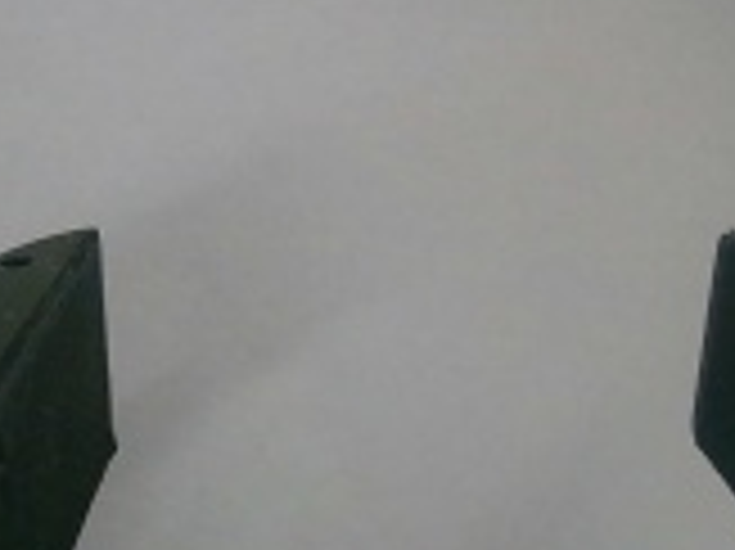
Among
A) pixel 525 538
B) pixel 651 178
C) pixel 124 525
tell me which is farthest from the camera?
pixel 651 178

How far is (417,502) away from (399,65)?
0.283ft

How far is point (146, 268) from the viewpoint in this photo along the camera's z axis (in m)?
0.153

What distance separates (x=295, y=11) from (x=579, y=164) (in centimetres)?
6.8

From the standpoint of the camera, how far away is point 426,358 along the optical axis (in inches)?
6.76

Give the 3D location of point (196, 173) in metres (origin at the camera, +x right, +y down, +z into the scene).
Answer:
(-0.029, -0.017, 0.164)

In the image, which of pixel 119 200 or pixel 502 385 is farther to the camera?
pixel 502 385

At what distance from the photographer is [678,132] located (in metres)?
0.229

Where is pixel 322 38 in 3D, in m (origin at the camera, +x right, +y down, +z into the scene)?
(-0.009, -0.045, 0.189)

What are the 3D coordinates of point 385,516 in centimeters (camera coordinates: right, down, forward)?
(0.3, 3.9, 15.6)

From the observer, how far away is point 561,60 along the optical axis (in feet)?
0.720

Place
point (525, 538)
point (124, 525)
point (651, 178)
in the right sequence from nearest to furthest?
point (124, 525), point (525, 538), point (651, 178)

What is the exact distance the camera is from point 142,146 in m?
0.160

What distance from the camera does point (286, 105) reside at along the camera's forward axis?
7.01 inches

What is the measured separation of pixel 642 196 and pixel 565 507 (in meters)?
0.075

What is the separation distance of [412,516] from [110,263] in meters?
0.063

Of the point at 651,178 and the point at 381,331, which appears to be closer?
the point at 381,331

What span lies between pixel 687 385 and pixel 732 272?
101 millimetres

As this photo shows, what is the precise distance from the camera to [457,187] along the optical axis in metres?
0.190

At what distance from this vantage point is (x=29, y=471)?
7.6 cm

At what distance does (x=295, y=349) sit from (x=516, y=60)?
0.292 feet

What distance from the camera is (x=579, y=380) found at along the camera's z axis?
0.613 feet
